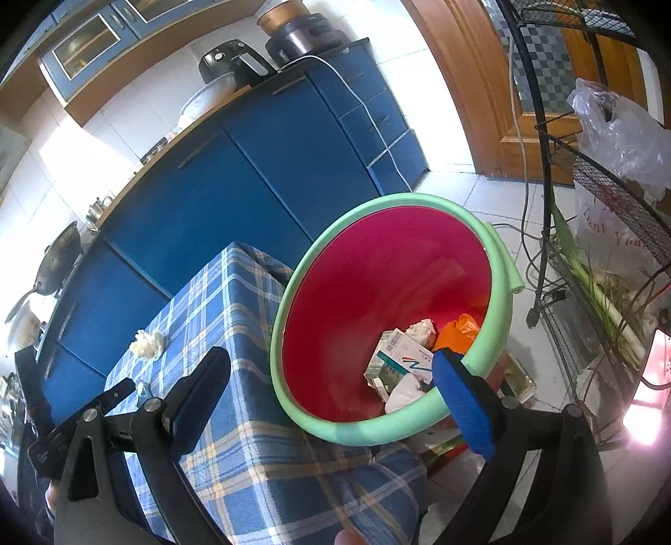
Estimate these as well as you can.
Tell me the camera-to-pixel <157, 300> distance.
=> 63.6 cm
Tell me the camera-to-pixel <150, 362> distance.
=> 33.8 cm
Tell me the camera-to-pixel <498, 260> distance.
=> 15.5 cm
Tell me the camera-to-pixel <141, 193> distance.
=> 52.9 cm
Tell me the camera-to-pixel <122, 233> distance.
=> 52.2 cm
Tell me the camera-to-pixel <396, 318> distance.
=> 40.2 cm
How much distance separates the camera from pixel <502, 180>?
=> 92.5 cm
